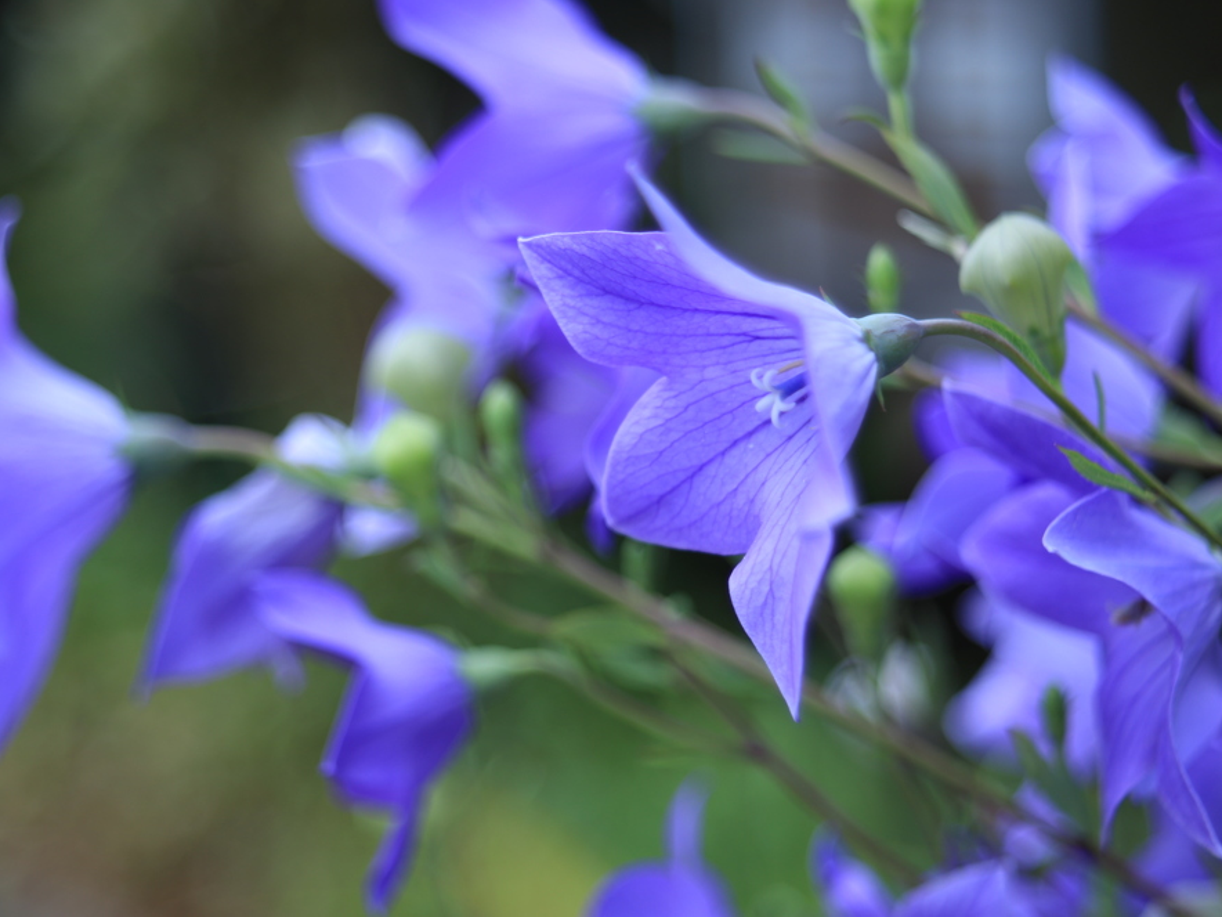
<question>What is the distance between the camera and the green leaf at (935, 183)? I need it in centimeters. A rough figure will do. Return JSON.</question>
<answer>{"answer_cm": 17}</answer>
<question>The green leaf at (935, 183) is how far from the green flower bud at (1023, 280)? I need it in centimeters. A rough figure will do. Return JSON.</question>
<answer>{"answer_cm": 2}</answer>
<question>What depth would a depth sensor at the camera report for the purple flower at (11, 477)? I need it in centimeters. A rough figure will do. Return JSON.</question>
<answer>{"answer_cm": 20}</answer>
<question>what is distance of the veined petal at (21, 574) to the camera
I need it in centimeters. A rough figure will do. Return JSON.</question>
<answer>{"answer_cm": 20}</answer>
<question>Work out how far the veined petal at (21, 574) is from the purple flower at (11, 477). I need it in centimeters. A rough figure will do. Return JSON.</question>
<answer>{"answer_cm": 1}</answer>
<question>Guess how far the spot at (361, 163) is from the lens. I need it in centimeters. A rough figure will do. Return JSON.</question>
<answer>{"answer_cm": 21}</answer>
